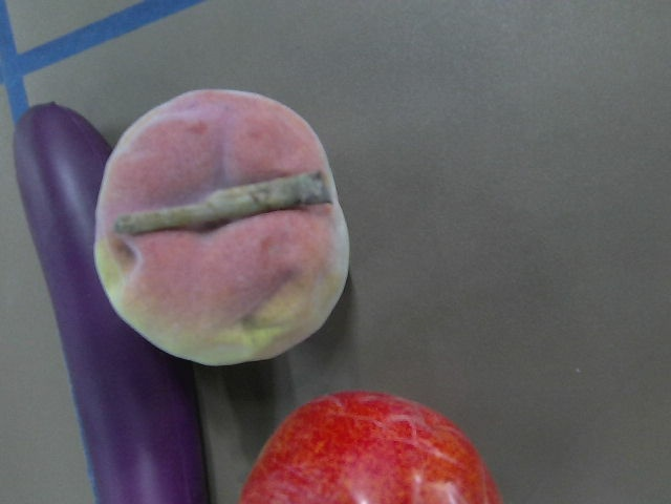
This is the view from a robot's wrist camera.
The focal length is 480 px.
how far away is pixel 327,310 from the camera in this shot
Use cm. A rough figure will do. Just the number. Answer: 14
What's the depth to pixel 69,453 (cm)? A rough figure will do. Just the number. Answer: 22
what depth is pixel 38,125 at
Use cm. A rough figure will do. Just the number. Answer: 18
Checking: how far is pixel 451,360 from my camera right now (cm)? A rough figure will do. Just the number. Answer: 18
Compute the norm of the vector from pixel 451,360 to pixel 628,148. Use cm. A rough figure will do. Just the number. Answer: 9
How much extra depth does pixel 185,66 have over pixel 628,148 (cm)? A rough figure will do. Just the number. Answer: 4
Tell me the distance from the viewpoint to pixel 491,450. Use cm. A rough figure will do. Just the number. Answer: 17
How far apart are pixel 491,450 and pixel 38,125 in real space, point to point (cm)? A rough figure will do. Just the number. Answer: 20
